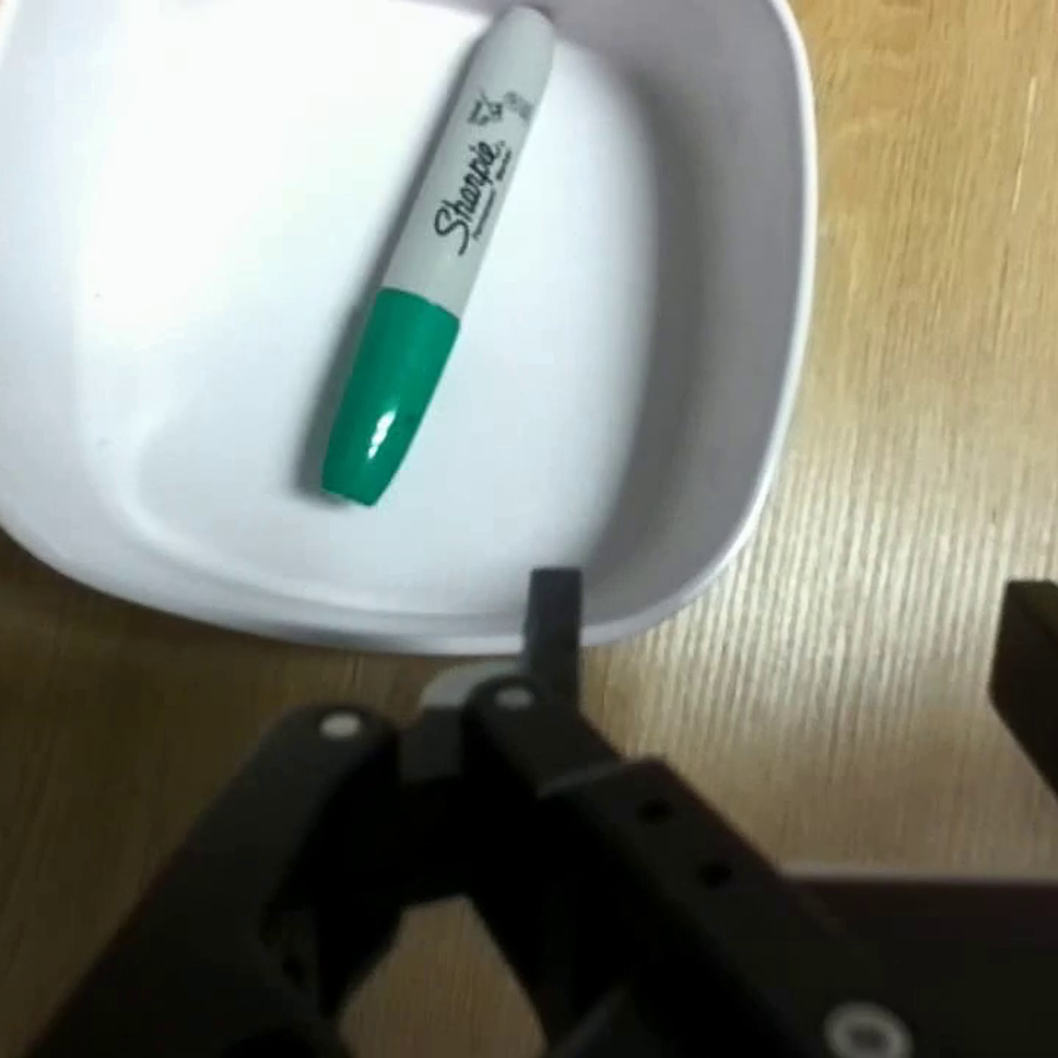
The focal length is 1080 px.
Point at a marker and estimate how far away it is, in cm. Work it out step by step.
Pixel: (438, 272)
Opposite edges: (395, 239), (479, 271)
Size in pixels = √((479 − 395)² + (271 − 239)²) = 90 px
Actual size ≈ 2.3 cm
Depth = focal length × actual size / size in pixels = 1080 × 2.3 / 90 = 27.6 cm
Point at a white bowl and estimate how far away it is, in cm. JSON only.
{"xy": [196, 266], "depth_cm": 28.0}
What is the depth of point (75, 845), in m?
0.261
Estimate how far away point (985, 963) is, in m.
0.084
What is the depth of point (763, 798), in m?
0.290
